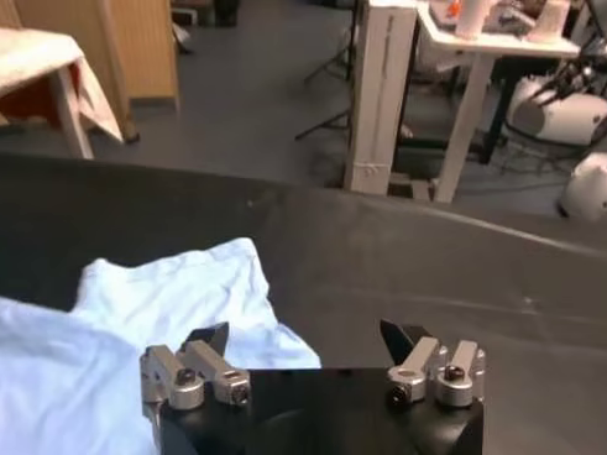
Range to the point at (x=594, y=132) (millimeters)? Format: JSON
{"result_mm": 2373}
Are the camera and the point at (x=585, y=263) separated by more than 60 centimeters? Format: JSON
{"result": false}
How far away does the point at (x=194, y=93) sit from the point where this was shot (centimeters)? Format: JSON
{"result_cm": 289.3}
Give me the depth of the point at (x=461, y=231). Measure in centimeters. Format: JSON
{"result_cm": 43.7}
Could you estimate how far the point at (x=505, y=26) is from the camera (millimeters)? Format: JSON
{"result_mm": 1142}
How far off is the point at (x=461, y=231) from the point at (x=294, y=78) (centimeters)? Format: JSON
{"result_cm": 303.4}
